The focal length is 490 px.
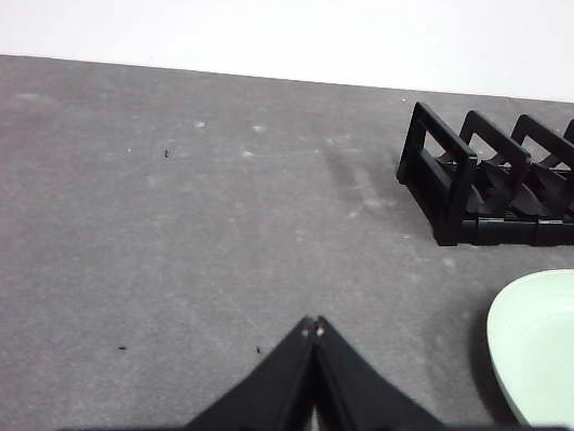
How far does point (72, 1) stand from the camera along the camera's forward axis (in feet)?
2.124

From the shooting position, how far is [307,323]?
12.3 cm

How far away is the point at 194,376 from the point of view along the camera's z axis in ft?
0.832

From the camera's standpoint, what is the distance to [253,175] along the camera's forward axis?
17.87 inches

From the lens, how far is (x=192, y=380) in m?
0.252

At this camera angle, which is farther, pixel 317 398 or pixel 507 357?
pixel 507 357

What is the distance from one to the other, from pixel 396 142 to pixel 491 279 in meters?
0.250

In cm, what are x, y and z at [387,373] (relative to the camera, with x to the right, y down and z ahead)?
(5.6, 8.8, 26.9)

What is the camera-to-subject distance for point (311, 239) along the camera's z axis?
14.72 inches

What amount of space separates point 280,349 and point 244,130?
0.454 m

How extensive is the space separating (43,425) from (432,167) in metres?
0.335

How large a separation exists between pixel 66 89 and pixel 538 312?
53.6 centimetres

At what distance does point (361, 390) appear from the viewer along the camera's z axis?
0.088 metres

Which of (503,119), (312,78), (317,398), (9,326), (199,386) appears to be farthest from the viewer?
(312,78)

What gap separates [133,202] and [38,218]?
0.216ft

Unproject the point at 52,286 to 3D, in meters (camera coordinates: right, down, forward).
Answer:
(-0.139, 0.043, 0.300)

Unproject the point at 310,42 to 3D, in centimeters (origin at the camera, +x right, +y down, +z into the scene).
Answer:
(3.4, -24.5, 70.7)

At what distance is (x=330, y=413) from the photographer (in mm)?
94

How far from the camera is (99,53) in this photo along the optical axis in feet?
2.238

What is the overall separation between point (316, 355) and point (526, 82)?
803 millimetres

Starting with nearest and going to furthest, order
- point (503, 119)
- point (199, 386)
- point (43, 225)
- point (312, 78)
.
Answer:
point (199, 386), point (43, 225), point (503, 119), point (312, 78)

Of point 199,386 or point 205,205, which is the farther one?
point 205,205

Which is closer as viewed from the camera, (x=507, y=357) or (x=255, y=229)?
(x=507, y=357)
